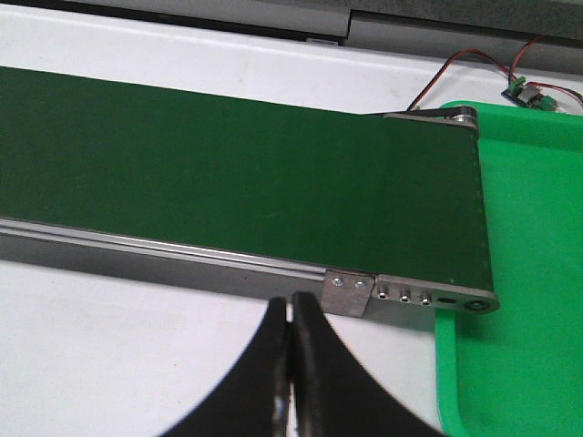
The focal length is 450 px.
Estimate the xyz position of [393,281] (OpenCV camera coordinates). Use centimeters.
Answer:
(6.8, 4.8, 29.1)

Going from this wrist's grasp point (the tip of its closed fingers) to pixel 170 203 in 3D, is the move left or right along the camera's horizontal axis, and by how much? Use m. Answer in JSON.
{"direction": "left", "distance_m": 0.087}

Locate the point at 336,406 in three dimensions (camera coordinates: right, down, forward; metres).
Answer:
(0.007, 0.029, 0.067)

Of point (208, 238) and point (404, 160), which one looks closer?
point (208, 238)

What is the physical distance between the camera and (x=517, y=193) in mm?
421

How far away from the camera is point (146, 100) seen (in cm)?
37.7

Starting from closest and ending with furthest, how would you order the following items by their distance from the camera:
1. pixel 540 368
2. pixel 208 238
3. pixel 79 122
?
pixel 208 238, pixel 540 368, pixel 79 122

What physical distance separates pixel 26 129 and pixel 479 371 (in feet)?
1.267

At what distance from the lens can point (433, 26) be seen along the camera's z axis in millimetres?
519

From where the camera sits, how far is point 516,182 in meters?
0.429

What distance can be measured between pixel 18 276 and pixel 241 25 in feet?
1.230

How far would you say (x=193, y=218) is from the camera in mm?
314

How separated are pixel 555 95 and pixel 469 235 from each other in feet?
0.963

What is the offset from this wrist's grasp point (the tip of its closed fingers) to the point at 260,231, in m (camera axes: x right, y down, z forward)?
(-0.022, -0.015, 0.195)

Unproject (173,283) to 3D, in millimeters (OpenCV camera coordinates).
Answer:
(-91, 60, 357)

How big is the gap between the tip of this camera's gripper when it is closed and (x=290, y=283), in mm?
204

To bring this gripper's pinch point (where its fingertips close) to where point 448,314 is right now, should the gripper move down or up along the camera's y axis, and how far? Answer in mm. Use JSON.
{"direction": "down", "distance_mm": 44}

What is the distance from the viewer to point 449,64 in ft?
1.615

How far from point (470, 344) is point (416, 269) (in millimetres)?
89

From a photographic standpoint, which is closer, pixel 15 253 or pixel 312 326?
pixel 312 326

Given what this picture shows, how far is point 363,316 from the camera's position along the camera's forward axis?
0.351 m

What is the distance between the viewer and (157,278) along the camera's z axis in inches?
14.05

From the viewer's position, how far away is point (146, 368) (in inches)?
12.69

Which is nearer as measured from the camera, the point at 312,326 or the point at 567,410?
the point at 312,326

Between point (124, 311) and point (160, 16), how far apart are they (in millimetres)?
382

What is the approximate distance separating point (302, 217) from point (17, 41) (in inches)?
17.22

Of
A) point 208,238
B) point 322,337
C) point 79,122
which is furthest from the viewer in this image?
point 79,122
